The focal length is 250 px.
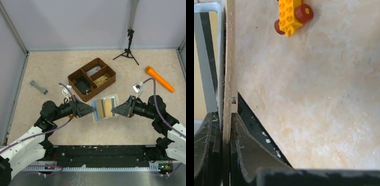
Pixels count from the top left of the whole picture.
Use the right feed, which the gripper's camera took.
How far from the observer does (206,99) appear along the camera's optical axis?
0.607ft

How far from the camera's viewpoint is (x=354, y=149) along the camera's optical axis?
30.5 centimetres

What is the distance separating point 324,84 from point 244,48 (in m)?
0.235

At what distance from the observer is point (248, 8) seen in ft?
1.763

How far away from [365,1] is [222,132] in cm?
28.5

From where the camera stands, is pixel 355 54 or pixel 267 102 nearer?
pixel 355 54

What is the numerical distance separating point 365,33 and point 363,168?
0.157 metres

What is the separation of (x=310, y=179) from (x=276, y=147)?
14.67 inches

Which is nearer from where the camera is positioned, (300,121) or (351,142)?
(351,142)

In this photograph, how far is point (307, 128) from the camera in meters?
0.361

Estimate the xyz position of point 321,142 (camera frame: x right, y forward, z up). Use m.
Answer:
(0.042, 0.340, -0.065)

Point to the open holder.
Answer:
[228,47]

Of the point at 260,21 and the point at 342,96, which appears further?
the point at 260,21

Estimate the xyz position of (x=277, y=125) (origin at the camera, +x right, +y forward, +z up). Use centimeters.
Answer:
(-1.7, 40.4, -5.3)

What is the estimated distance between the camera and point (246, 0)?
55.0 cm

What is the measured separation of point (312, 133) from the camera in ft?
1.156

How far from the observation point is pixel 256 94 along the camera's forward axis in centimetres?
46.2

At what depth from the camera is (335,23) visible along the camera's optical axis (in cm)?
35.5
